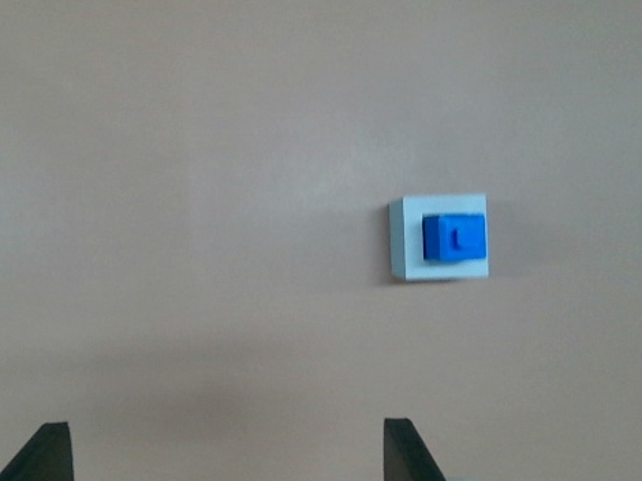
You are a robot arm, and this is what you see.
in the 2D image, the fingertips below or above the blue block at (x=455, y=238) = below
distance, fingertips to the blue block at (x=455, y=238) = 41.3 centimeters
